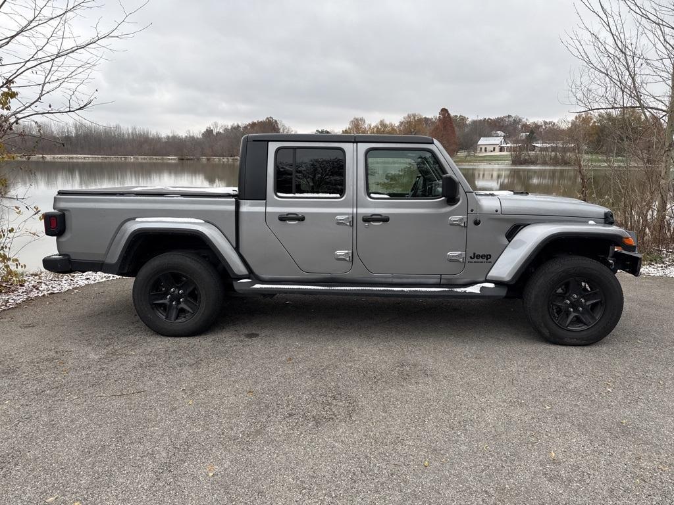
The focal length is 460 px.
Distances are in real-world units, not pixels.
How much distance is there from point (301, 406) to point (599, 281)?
2828 mm

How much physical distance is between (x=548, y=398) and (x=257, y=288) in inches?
101

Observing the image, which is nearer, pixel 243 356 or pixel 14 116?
pixel 243 356

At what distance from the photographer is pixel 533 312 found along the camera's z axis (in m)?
4.09

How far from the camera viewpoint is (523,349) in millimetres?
4074

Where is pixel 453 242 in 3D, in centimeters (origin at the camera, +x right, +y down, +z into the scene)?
(106, -9, 416)

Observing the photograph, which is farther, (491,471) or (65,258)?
(65,258)

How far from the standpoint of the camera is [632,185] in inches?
365

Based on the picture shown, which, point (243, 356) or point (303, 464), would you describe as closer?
point (303, 464)

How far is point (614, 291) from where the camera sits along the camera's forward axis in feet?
13.1

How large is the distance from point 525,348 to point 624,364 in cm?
76

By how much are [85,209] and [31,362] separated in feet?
4.65

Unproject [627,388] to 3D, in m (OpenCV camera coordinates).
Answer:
(2.14, 1.00, 3.35)

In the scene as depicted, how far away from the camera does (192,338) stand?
4332mm

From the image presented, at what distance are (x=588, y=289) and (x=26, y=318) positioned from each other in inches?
229

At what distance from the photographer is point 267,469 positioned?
2443 mm

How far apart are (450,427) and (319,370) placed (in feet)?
3.88

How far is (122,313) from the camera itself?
511cm

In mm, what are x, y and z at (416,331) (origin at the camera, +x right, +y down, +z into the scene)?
(792, 792, 4547)

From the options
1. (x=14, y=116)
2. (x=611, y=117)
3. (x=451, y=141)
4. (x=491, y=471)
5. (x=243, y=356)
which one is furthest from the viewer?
(x=451, y=141)

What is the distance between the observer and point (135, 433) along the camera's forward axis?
2762mm

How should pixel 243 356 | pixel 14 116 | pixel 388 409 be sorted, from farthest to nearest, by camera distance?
pixel 14 116 → pixel 243 356 → pixel 388 409

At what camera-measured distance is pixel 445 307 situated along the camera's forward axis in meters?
5.37
